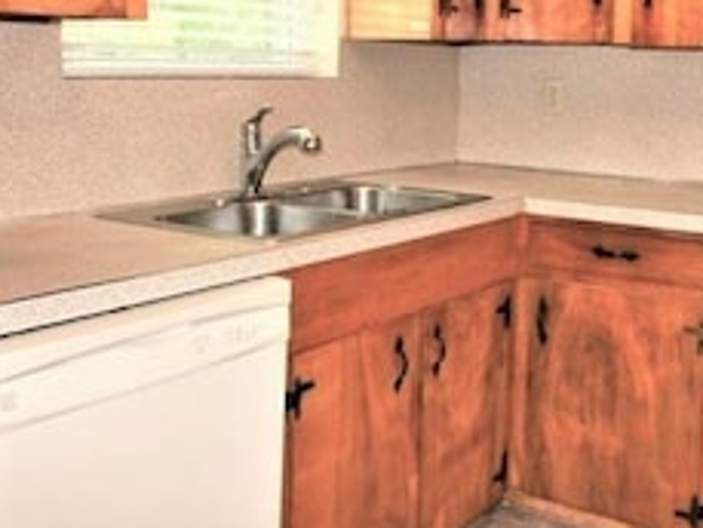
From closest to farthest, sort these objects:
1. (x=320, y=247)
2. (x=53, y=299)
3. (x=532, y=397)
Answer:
(x=53, y=299) → (x=320, y=247) → (x=532, y=397)

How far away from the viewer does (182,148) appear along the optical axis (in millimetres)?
2568

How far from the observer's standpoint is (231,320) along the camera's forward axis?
5.93 feet

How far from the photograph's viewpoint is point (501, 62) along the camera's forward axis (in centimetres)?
336

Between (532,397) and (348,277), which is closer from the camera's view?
(348,277)

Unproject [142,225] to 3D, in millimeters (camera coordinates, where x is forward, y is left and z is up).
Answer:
(2202, 437, 89)

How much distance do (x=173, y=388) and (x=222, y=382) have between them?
11cm

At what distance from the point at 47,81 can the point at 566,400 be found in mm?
1562

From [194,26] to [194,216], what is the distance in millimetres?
540

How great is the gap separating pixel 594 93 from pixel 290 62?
40.1 inches

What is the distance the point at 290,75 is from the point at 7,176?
2.99 ft

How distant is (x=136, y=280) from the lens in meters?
1.71

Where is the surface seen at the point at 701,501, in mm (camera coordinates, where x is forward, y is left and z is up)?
(2492, -914, -619)

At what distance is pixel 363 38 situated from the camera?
297 cm

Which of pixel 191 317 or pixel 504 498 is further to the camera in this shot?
pixel 504 498

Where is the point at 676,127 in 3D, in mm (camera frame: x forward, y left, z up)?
(2984, -1042, 436)

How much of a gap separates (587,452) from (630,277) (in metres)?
0.52

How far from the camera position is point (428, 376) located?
2.45m

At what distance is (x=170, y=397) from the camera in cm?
172

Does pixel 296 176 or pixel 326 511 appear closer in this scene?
pixel 326 511

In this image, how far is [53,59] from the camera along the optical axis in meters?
2.27

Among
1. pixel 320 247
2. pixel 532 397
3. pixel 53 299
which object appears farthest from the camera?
pixel 532 397

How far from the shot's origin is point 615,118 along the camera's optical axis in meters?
3.12
